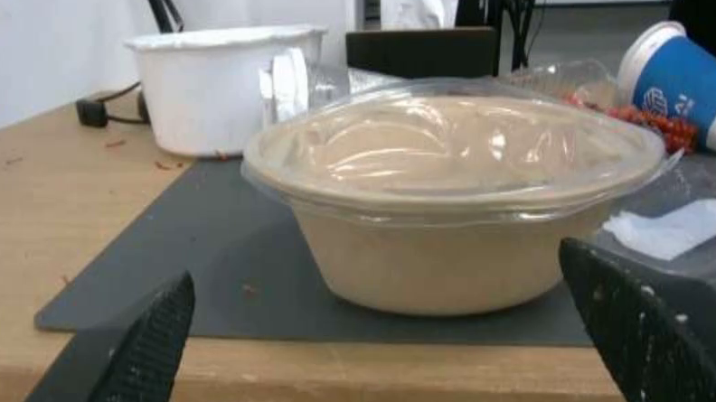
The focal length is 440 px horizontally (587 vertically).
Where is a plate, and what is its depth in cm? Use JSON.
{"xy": [445, 201], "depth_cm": 16.8}
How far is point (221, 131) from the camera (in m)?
0.44
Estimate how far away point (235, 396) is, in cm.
20.4
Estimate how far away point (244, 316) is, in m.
0.24
